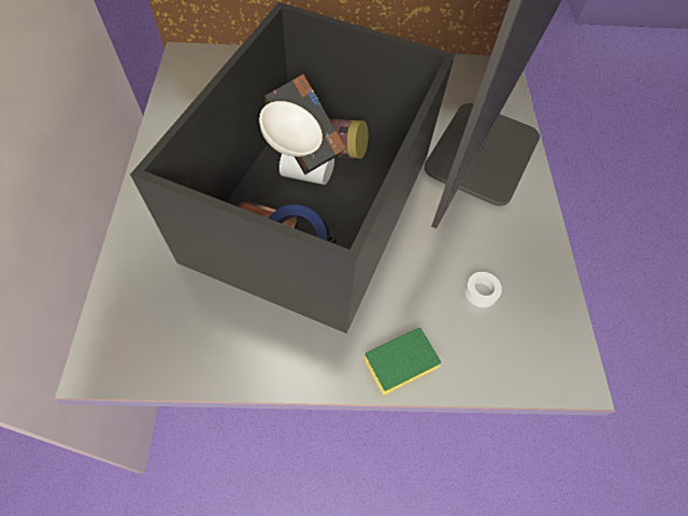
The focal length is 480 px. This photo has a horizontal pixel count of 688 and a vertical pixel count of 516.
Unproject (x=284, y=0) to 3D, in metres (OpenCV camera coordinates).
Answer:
(-0.121, -0.524, 0.969)

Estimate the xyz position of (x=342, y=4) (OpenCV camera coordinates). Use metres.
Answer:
(-0.003, -0.519, 0.975)

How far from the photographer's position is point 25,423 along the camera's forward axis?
809mm

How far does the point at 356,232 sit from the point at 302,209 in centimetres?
12.2

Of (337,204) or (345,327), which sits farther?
(337,204)

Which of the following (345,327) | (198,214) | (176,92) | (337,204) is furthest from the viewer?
(176,92)

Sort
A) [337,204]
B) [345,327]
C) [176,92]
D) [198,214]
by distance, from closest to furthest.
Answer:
[198,214] → [345,327] → [337,204] → [176,92]

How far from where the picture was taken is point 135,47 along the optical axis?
2276 mm

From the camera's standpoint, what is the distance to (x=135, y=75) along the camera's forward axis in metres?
2.177

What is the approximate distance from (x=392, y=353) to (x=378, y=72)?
0.459 meters

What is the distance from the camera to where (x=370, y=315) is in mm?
740

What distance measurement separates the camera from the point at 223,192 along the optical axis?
81.0 centimetres

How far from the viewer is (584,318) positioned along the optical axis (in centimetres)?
75.2

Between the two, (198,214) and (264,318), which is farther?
(264,318)

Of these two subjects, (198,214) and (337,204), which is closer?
(198,214)

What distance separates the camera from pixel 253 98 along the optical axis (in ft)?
2.585

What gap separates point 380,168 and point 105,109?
2.110ft

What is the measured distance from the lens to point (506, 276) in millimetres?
785

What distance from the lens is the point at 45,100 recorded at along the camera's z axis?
2.753 feet

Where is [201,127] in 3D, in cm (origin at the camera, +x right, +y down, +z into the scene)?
(-20.2, -18.5, 67.4)

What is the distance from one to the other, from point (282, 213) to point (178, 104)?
0.400 m

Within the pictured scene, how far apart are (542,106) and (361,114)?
1618 mm

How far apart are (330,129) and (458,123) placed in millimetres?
334
